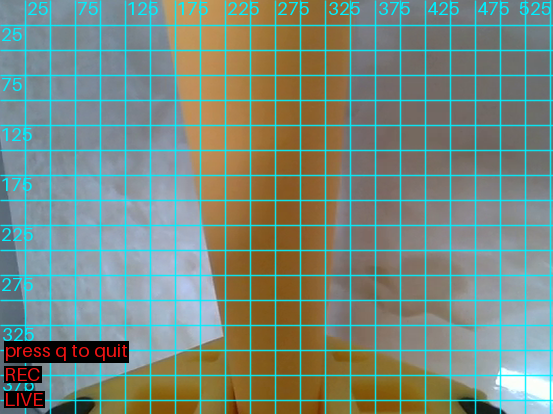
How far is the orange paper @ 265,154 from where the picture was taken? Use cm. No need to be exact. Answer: 5 cm
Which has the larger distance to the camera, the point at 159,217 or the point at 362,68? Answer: the point at 159,217
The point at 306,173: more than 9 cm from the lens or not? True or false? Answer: false
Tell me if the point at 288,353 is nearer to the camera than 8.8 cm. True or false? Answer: true
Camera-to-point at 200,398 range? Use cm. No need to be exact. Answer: 7 cm
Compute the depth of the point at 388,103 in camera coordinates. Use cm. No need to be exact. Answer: 16 cm
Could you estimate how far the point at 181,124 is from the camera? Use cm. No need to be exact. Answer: 25 cm
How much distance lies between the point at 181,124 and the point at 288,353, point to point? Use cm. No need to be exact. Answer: 21 cm
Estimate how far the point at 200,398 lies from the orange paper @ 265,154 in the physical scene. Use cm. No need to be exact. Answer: 4 cm
